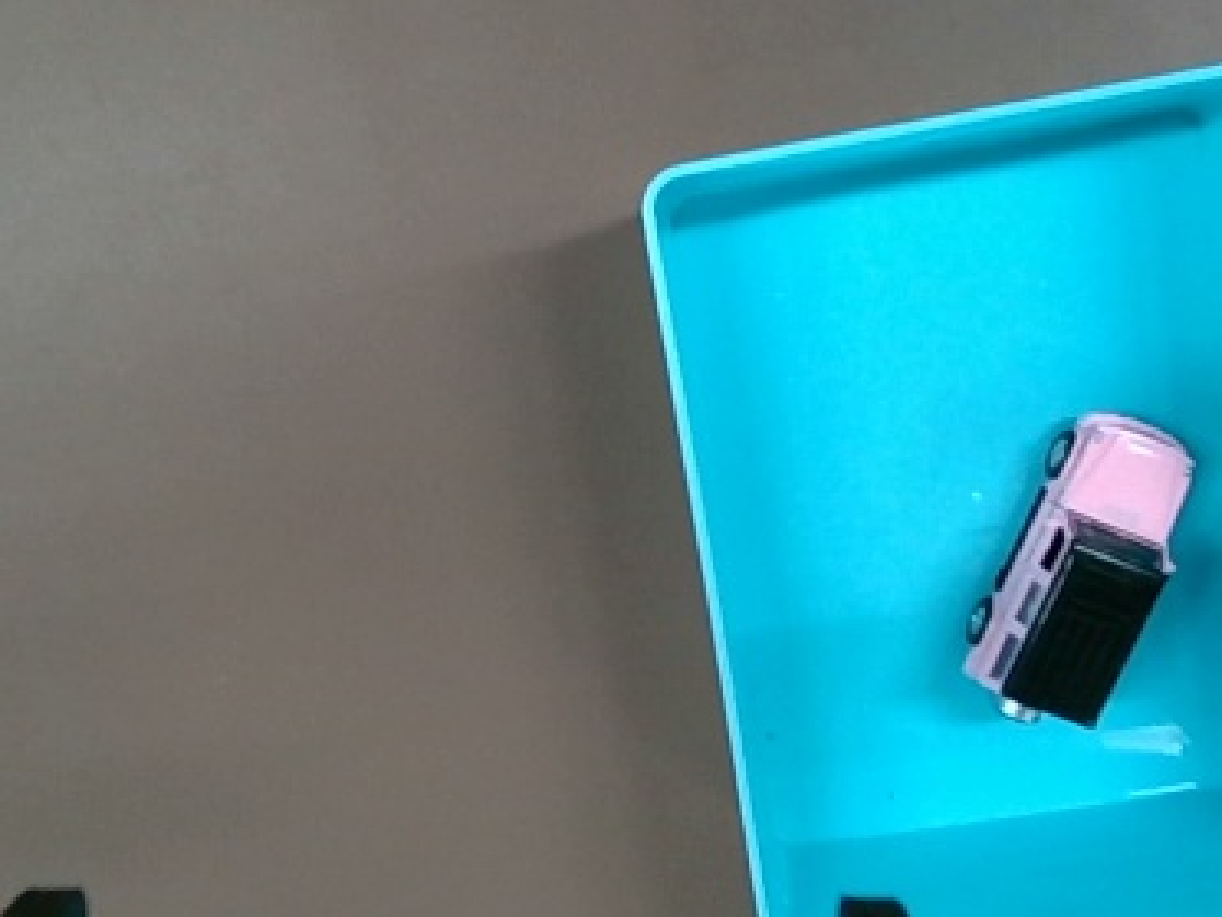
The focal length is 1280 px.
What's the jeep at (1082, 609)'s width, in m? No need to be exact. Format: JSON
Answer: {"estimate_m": 0.06}
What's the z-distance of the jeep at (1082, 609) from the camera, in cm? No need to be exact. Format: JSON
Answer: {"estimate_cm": 50}
